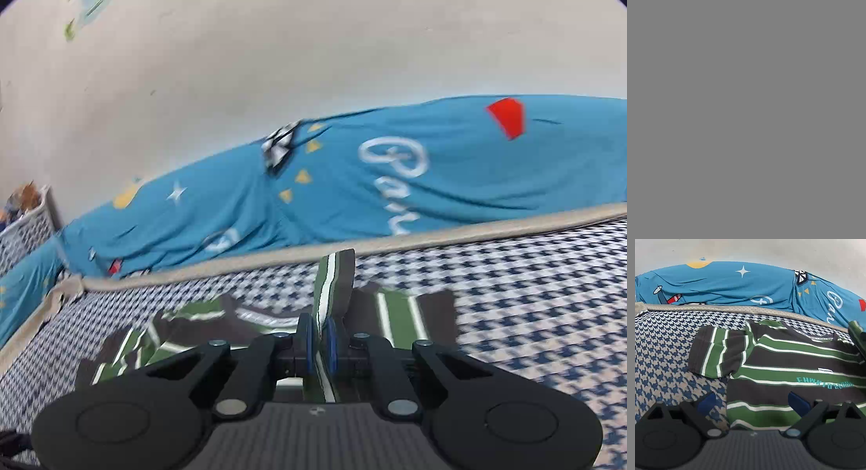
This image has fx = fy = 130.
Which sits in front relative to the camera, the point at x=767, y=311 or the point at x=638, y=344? the point at x=638, y=344
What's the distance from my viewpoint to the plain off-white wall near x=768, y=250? approx. 0.398 metres
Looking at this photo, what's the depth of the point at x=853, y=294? approx. 0.416 metres
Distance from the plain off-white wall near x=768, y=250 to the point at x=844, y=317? approx. 0.397 metres
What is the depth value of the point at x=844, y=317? approx. 0.437 metres
